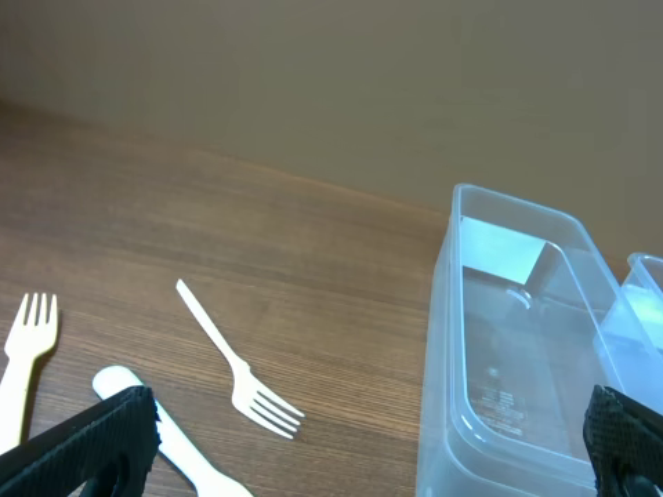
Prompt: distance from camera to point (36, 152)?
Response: The image puts point (36, 152) at a depth of 53.3 cm.

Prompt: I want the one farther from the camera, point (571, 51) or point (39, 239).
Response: Depth comparison of point (571, 51) and point (39, 239): the farther is point (571, 51).

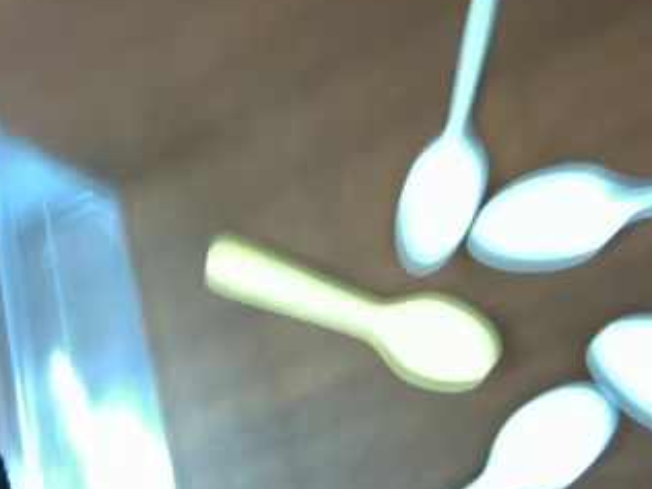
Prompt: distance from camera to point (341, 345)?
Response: The image puts point (341, 345) at a depth of 32.3 cm.

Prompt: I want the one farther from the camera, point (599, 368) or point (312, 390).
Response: Depth comparison of point (599, 368) and point (312, 390): the farther is point (312, 390).

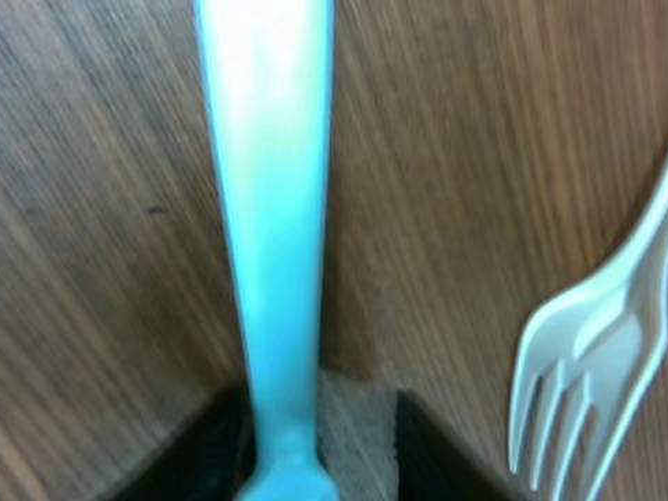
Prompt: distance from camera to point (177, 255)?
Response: The image puts point (177, 255) at a depth of 8.7 cm.

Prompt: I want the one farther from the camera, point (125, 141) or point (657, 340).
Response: Depth comparison of point (125, 141) and point (657, 340): the farther is point (657, 340).

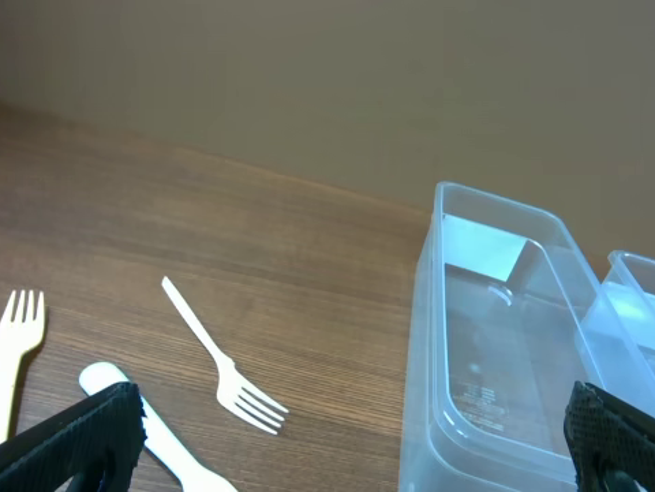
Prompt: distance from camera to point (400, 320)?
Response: The image puts point (400, 320) at a depth of 40.3 cm.

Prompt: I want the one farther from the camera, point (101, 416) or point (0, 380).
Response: Depth comparison of point (101, 416) and point (0, 380): the farther is point (0, 380).

